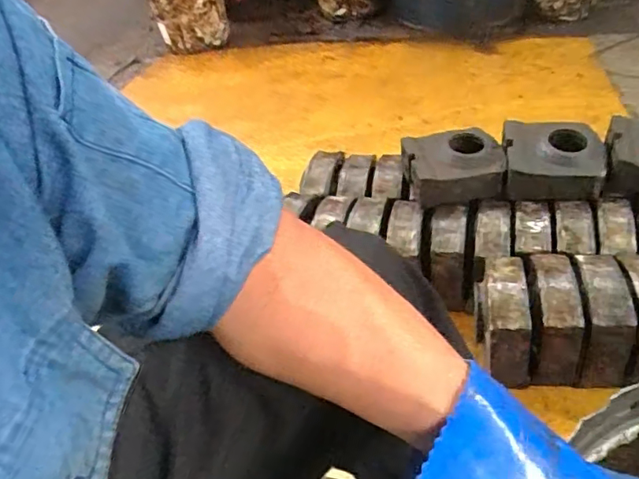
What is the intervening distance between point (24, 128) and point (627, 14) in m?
2.319

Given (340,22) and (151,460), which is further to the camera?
(340,22)

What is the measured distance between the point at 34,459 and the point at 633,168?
3.377 ft

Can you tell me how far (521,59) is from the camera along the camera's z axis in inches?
71.50

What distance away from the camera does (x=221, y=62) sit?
2408 millimetres

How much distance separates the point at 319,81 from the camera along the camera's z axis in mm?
2153

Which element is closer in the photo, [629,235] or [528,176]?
[629,235]

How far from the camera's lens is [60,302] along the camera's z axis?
0.272 meters

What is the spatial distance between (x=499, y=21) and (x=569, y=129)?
1.476 m

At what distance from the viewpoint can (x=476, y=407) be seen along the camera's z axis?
0.304 m

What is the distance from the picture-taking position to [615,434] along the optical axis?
487 millimetres

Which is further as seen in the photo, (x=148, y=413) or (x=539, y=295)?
(x=539, y=295)

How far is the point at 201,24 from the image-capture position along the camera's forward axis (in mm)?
2438

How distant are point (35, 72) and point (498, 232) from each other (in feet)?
2.792

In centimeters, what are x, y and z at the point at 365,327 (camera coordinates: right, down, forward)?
(2.9, 5.2, 32.3)

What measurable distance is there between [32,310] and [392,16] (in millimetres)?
2424

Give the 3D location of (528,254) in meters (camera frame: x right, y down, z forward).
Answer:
(0.373, 0.026, 0.926)

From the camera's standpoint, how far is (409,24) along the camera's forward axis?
2257 mm

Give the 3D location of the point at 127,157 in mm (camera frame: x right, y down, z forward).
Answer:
(-91, -40, 281)

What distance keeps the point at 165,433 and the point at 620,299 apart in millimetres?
702

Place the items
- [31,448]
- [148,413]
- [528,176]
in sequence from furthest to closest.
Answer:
[528,176]
[148,413]
[31,448]

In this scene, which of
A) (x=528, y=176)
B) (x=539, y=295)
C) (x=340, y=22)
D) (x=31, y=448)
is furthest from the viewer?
(x=340, y=22)

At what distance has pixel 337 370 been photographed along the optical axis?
0.323 metres
